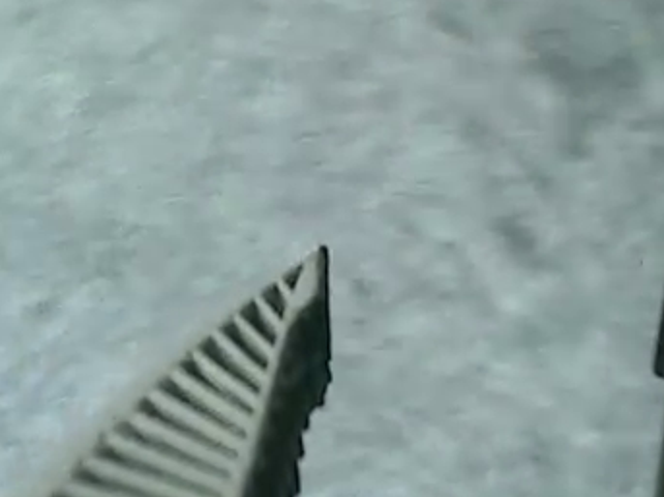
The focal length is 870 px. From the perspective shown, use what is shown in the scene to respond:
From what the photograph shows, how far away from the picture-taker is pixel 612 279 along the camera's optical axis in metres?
0.19

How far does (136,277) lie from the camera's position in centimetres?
22.7

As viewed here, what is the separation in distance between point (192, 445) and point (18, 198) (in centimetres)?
15.6

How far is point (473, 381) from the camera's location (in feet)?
0.68

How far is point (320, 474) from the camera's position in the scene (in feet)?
0.72

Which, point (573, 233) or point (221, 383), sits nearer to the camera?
point (221, 383)

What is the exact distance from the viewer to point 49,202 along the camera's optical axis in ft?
0.76

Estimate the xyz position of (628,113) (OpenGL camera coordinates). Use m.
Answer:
(0.066, 0.030, -0.188)

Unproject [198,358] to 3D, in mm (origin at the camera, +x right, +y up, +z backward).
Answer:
(-16, -13, -110)

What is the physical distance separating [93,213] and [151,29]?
49mm

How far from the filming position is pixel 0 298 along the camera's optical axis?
0.24 meters

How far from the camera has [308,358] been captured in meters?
0.12

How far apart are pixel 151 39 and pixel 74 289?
66mm

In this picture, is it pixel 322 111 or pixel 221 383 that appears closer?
pixel 221 383

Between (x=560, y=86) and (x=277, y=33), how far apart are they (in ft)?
0.23

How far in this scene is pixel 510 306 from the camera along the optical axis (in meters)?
0.20

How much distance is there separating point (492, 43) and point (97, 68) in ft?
0.33

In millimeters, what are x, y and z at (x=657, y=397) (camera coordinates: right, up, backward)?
(73, -34, -194)

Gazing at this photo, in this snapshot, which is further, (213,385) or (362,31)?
(362,31)

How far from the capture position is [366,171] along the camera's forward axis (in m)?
0.21

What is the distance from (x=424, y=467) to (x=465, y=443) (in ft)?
0.04
